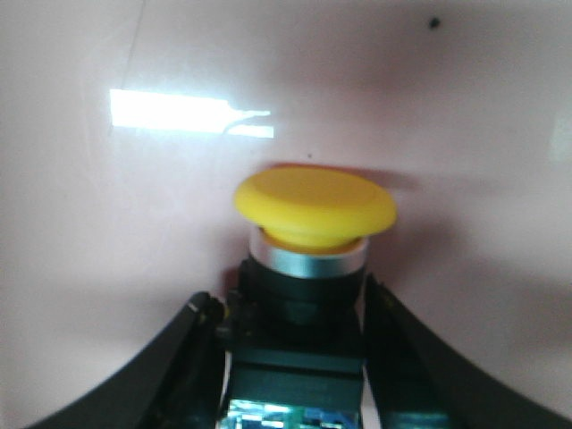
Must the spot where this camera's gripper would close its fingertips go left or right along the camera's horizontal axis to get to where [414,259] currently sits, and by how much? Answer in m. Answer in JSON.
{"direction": "right", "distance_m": 0.035}

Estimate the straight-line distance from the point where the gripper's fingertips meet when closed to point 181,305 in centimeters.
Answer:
3.8

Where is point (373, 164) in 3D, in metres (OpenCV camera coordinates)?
(0.025, -0.011, 0.121)

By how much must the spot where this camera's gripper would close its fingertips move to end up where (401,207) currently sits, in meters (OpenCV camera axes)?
(0.030, -0.031, 0.007)

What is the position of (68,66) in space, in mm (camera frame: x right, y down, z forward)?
(-57, -36, 117)

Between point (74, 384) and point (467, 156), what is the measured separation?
0.453 feet

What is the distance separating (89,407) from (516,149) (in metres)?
0.115

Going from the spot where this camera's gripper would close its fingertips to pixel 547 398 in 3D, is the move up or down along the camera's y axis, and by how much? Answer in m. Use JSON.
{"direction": "down", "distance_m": 0.028}

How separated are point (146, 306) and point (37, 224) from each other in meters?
0.039

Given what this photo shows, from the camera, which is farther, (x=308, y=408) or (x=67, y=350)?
(x=67, y=350)

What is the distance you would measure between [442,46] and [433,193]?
38 millimetres

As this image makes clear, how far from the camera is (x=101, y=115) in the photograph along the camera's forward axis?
120mm

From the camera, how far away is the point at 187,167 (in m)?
0.123

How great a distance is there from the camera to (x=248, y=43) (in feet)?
0.375

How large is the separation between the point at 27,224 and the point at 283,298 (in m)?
0.081

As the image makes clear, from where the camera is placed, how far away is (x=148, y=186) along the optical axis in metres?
0.125

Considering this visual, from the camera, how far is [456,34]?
0.112 meters

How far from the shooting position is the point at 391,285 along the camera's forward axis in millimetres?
130

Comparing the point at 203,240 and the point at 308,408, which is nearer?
the point at 308,408

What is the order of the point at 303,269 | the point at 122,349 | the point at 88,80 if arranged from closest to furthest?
the point at 303,269 → the point at 88,80 → the point at 122,349

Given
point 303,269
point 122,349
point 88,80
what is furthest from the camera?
point 122,349

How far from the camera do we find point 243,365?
0.302 ft

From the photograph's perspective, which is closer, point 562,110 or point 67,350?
point 562,110

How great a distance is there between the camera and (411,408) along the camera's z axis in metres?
0.064

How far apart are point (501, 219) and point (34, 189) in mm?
132

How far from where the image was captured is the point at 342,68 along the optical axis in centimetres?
11.5

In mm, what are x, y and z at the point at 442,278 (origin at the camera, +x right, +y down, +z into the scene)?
(46, 22, 129)
